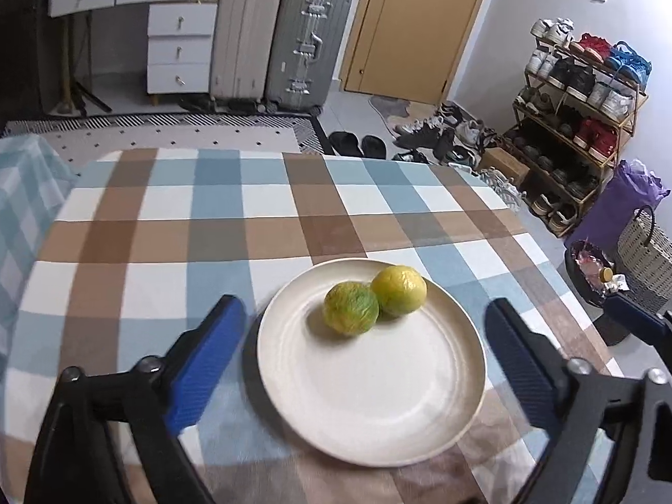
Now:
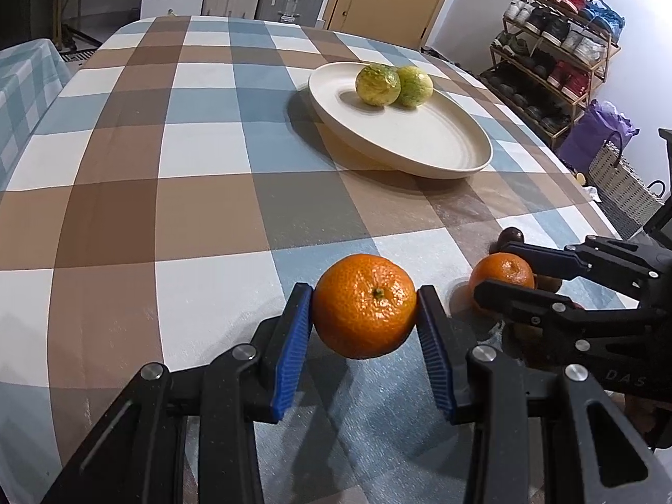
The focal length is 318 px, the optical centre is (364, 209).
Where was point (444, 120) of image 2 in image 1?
[437, 321]
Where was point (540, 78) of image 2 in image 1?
[566, 138]
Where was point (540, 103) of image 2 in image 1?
[566, 165]
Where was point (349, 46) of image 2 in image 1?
[339, 184]
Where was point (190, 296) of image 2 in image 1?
out of view
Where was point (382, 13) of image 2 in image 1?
[400, 69]
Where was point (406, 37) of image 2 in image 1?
[425, 92]
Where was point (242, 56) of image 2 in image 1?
[200, 242]
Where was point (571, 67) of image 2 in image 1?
[599, 124]
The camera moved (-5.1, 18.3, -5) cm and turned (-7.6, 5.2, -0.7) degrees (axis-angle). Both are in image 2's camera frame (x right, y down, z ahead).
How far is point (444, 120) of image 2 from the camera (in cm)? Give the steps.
Match in image 1: (437, 321)
Lens distortion: too large to triangulate
Depth by eye ≈ 36.7 cm
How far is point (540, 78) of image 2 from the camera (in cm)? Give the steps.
Match in image 1: (566, 138)
Lens distortion: too large to triangulate
Depth by eye ≈ 140.2 cm
